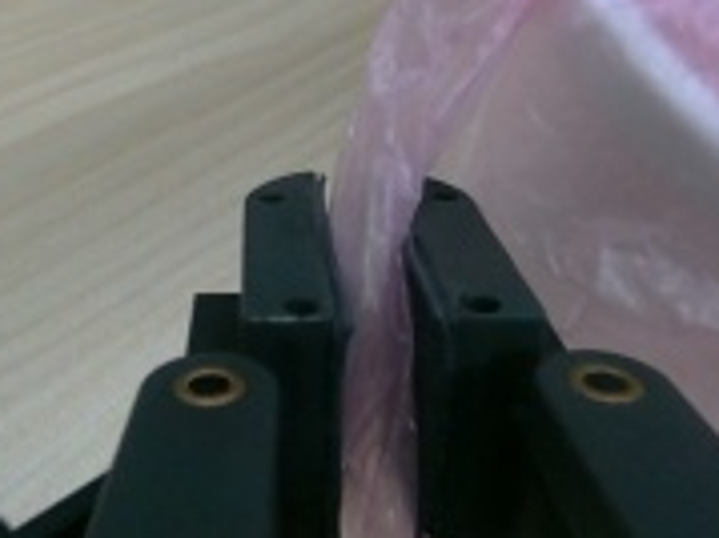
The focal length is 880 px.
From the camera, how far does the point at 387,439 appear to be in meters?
0.093

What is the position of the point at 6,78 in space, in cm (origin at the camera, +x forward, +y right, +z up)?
(25.6, -10.9, 5.9)

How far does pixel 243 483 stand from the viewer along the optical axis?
0.203 ft

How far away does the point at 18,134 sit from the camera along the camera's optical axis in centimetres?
24.5

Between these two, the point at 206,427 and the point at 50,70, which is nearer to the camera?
the point at 206,427

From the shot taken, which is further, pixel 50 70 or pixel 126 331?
pixel 50 70

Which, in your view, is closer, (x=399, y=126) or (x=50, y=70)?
(x=399, y=126)

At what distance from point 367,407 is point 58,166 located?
181 mm

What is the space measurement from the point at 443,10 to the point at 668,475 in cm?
7.5

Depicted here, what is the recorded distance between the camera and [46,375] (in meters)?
0.208

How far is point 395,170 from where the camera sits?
3.97 inches

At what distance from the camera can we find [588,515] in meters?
0.065

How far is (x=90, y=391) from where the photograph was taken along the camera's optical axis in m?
0.211

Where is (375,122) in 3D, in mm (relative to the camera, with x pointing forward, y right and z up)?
(107, 2, 18)

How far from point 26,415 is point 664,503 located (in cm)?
17.2

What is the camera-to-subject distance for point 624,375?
76 mm

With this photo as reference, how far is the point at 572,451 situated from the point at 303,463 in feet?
0.085

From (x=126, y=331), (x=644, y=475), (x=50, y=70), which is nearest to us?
(x=644, y=475)

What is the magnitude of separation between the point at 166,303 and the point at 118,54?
0.097 m

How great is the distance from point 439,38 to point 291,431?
0.197ft

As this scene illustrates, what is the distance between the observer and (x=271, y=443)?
66mm

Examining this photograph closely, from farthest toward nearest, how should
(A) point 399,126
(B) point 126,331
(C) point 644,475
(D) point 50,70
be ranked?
(D) point 50,70
(B) point 126,331
(A) point 399,126
(C) point 644,475

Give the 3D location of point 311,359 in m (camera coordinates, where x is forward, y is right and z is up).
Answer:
(0.079, -0.005, -0.008)
